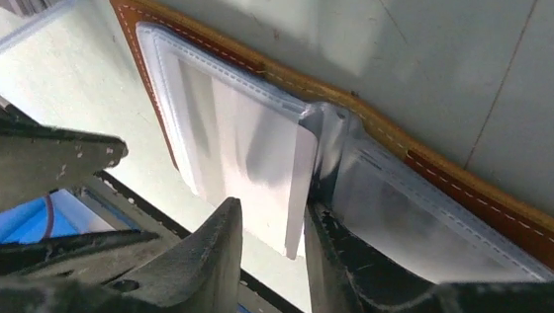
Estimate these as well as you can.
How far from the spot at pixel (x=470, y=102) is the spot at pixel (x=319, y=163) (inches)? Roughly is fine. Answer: roughly 2in
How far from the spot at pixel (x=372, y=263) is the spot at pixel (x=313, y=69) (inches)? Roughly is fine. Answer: roughly 2in
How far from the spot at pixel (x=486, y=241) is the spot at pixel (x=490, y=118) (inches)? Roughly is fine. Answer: roughly 1in
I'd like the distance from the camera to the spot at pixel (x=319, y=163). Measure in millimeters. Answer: roughly 122mm
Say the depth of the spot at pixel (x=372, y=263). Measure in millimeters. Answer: roughly 88mm
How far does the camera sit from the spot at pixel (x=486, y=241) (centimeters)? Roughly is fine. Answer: roughly 10cm
